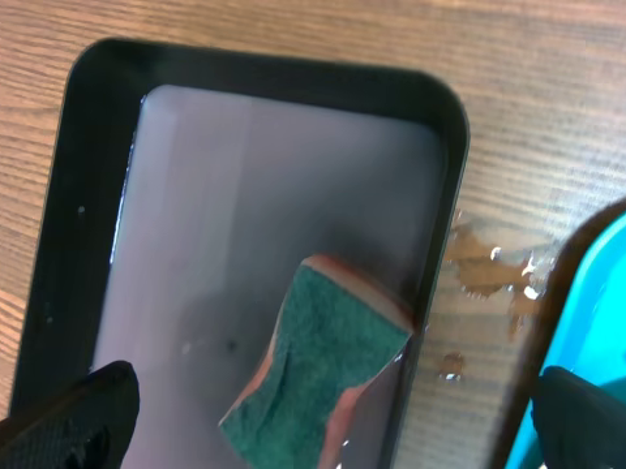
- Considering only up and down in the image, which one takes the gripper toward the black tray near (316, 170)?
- Up.
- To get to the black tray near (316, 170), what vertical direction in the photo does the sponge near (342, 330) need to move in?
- Up.
